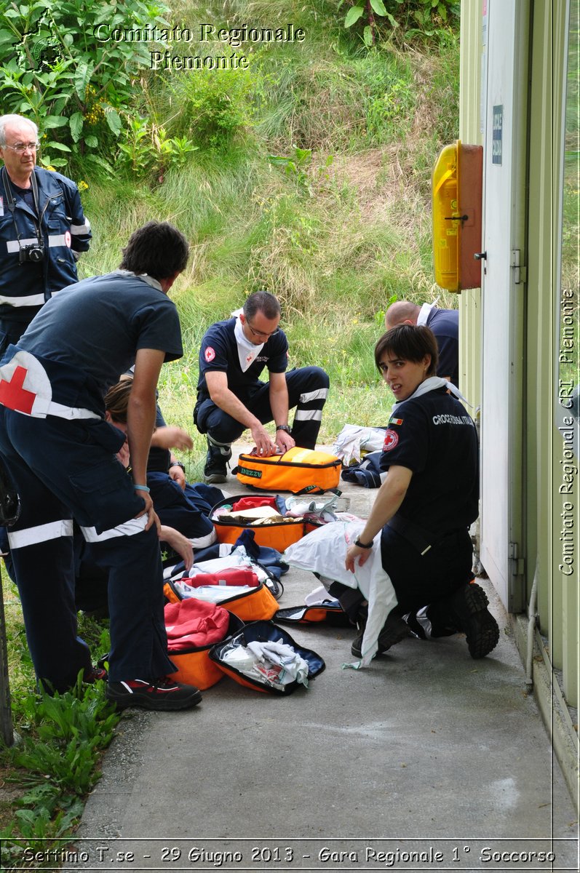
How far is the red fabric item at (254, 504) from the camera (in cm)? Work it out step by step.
Edge pixels: (232, 504), (275, 502)
Actual size ≈ 27.3 cm
Apparent size = √((275 - 232)² + (504 - 502)²) = 43 px
Focal length ≈ 890 px
Depth = focal length · actual size / apparent size = 890 · 27.3 / 43 = 565.0 cm
